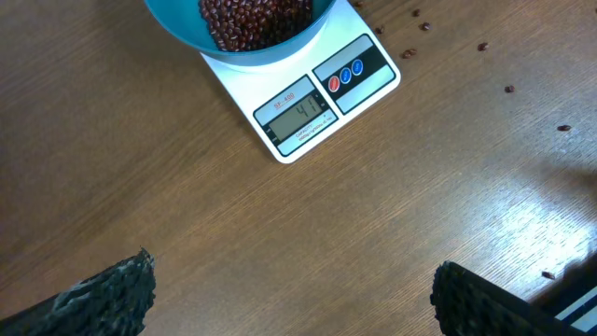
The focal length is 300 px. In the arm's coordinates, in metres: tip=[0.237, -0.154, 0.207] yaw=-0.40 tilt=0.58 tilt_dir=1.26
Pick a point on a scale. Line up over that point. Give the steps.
Scale: at (299, 96)
Spot straight below the gripper: (308, 226)
Error right in the image ≈ -0.010 m
Error up in the image ≈ 0.129 m
Image right, in the arm's axes = (cos(yaw), sin(yaw)) = (cos(-0.40), sin(-0.40)) = (0.921, -0.389)
Image up, in the arm's axes = (-sin(yaw), cos(yaw)) = (0.389, 0.921)
Move = error right × image right + error up × image up = -0.010 × (0.921, -0.389) + 0.129 × (0.389, 0.921) = (0.041, 0.123) m
New position = tip + move = (0.237, -0.154) + (0.041, 0.123) = (0.278, -0.031) m
Length of the move = √(0.041² + 0.123²) = 0.130 m
Lined up to begin with (within 0.02 m)? 0.130 ≥ 0.02, so no
